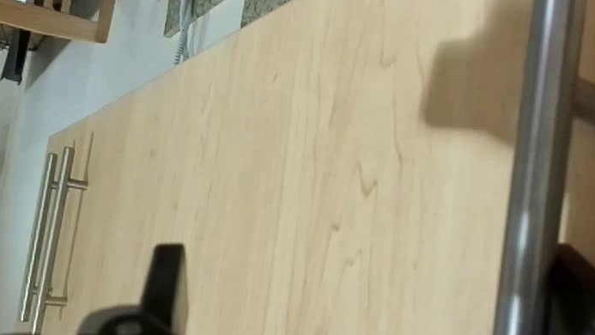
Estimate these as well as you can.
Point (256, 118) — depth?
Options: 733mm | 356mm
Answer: 356mm
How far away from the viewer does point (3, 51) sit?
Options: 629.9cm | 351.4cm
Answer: 351.4cm
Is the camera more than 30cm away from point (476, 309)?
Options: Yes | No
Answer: No
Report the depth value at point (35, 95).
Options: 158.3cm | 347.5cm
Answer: 347.5cm
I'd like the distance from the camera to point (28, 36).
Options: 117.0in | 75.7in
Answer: 117.0in
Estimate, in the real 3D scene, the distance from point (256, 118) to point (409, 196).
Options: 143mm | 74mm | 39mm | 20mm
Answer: 143mm
